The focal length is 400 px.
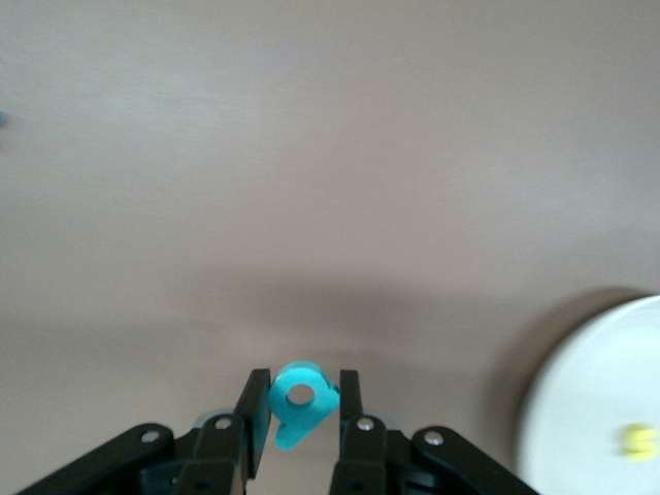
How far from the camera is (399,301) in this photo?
250 mm

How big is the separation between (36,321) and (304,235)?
15.7 cm

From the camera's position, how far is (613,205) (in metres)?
0.26

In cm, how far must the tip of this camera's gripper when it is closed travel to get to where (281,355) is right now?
8.2

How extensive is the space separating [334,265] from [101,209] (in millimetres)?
135

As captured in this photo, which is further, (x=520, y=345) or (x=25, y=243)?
(x=520, y=345)

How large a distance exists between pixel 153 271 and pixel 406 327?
0.16 m

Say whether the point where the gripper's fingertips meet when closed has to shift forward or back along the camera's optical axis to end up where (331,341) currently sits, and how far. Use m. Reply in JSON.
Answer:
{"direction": "forward", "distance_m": 0.083}

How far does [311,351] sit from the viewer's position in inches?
9.68

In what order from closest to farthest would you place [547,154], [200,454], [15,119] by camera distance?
[200,454] → [15,119] → [547,154]

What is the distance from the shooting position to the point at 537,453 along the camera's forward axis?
264mm

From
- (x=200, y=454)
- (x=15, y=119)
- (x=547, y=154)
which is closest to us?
(x=200, y=454)

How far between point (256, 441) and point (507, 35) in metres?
0.26

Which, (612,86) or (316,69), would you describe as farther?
(612,86)

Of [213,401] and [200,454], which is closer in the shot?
[200,454]

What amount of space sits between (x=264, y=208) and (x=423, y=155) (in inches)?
3.96

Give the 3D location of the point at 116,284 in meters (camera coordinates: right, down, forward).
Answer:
(-0.123, 0.020, 0.225)

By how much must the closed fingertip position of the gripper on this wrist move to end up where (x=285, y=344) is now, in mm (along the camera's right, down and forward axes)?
(-18, -1, 79)

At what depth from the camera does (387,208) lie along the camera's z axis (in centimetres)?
24.2

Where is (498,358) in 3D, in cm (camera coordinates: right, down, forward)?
(11.0, 7.3, 26.4)

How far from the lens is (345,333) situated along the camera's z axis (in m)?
0.25

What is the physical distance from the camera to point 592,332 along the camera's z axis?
0.801 feet

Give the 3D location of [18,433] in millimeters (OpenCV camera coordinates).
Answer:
(-180, 106, 227)

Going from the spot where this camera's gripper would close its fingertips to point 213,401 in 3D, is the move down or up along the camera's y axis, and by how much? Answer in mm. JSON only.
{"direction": "down", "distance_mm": 33}

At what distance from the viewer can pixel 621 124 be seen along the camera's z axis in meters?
0.26

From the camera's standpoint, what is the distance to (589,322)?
10.66 inches

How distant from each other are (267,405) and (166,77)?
0.18 metres
